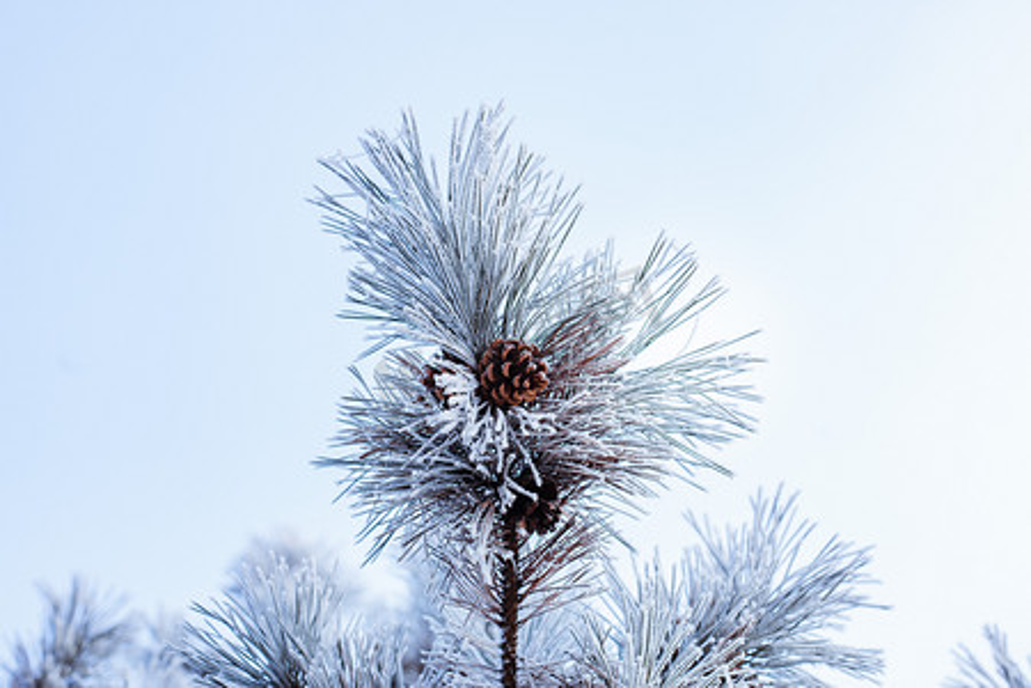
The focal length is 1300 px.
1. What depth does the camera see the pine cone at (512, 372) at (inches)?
31.8 in
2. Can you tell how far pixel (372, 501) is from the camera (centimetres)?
81.9 cm
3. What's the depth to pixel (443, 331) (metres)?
0.813 m
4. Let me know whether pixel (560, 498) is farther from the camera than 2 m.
no
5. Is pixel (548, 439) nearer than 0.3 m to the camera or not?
no
